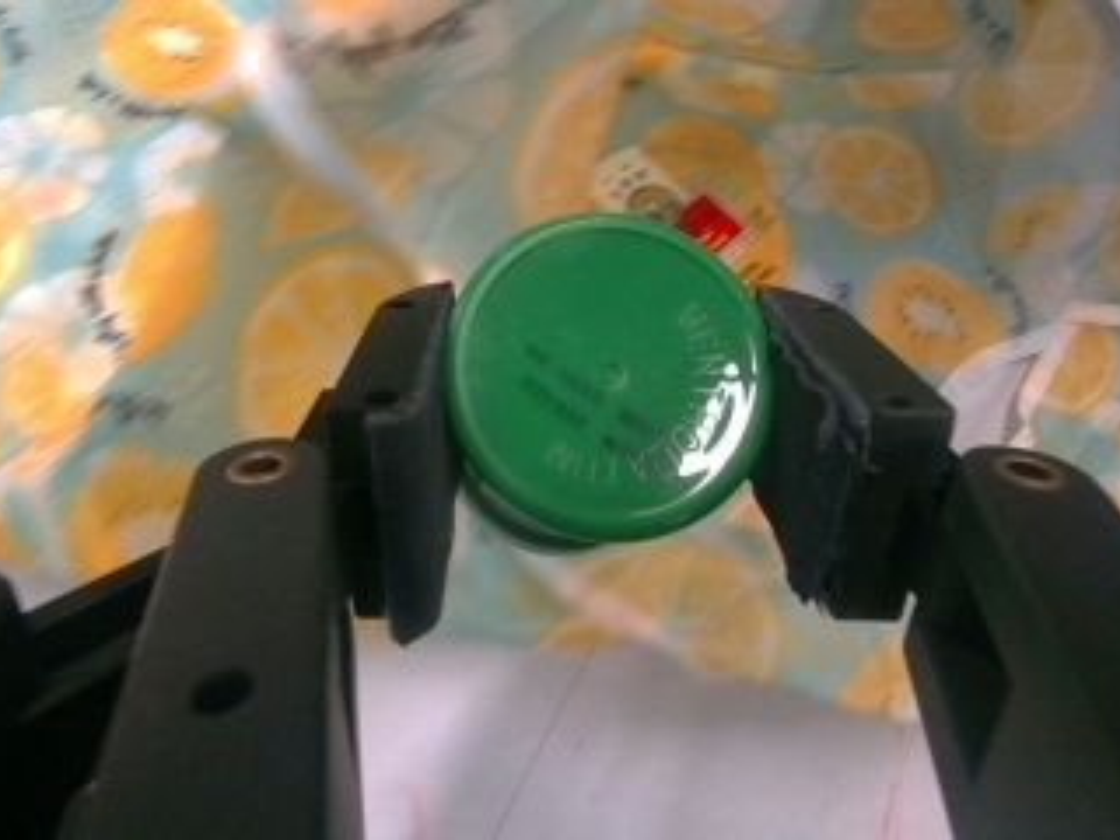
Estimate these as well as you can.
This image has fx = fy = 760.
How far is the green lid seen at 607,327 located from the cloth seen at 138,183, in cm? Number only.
22.1

